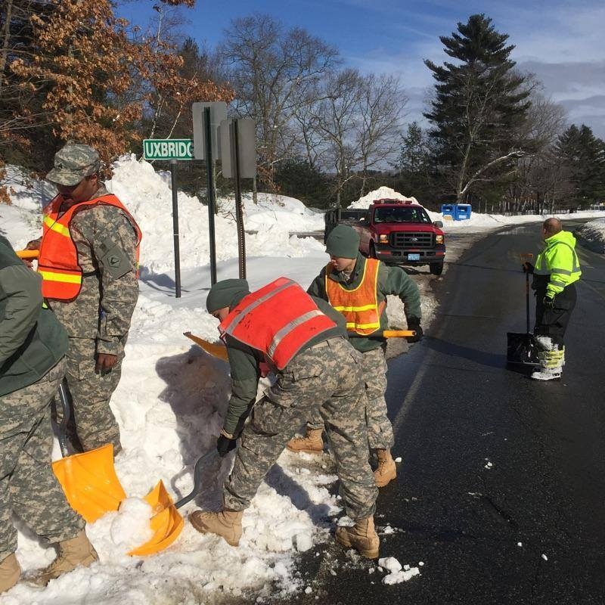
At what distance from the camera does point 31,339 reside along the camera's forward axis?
2600mm

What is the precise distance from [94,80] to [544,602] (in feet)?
39.2

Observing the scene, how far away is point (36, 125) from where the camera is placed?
10547mm

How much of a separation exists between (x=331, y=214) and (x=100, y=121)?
27.5 ft

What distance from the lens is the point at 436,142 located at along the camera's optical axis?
5088cm

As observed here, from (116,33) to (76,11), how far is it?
3.80ft

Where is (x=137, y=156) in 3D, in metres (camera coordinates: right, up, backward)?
(-6.44, 5.70, -21.47)

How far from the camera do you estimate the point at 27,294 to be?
7.88 feet

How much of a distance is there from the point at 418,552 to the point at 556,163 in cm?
6860

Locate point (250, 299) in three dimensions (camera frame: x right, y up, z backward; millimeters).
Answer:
(-279, 14, -2963)

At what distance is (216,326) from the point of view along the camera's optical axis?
5.95 m

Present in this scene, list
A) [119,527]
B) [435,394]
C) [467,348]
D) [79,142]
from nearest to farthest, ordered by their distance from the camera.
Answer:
[119,527] → [435,394] → [467,348] → [79,142]

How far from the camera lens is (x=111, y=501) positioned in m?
3.37

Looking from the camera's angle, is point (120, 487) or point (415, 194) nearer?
point (120, 487)

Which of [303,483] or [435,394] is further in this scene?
[435,394]

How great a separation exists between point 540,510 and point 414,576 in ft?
3.91

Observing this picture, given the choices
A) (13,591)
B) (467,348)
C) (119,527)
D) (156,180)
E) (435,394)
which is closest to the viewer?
(13,591)

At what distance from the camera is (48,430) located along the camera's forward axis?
285 centimetres

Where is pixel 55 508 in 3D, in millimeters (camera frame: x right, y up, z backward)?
(-1241, -1036, -2770)

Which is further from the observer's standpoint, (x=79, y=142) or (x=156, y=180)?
(x=156, y=180)

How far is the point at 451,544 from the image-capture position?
3.29m

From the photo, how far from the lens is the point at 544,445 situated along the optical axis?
15.4 feet

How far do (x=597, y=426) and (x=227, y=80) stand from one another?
34910mm
